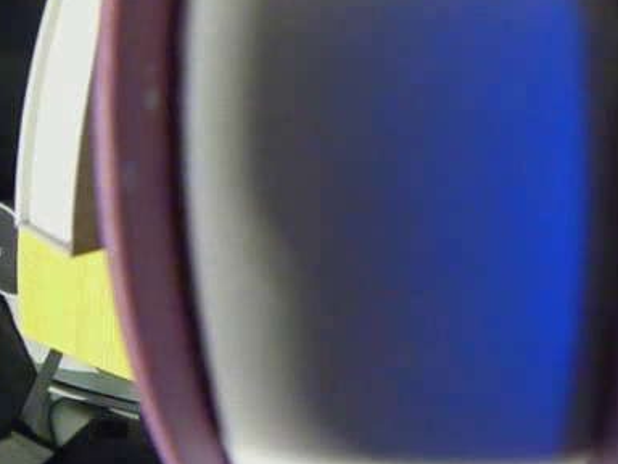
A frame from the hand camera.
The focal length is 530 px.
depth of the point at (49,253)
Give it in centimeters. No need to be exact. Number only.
39
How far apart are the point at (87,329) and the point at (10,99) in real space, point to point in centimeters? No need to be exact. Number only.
52
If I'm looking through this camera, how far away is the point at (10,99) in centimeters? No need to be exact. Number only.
71
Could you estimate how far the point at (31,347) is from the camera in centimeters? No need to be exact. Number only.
128
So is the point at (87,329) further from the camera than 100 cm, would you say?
No.
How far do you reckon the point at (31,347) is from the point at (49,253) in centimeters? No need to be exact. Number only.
112
